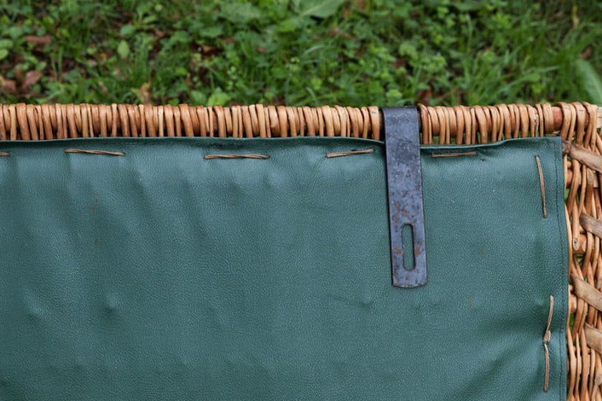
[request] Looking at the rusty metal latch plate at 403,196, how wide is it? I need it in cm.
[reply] 2.3 cm
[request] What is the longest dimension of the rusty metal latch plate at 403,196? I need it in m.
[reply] 0.120 m
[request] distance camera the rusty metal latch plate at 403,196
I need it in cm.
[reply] 62.0 cm
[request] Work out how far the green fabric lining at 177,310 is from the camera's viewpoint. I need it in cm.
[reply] 62.3 cm
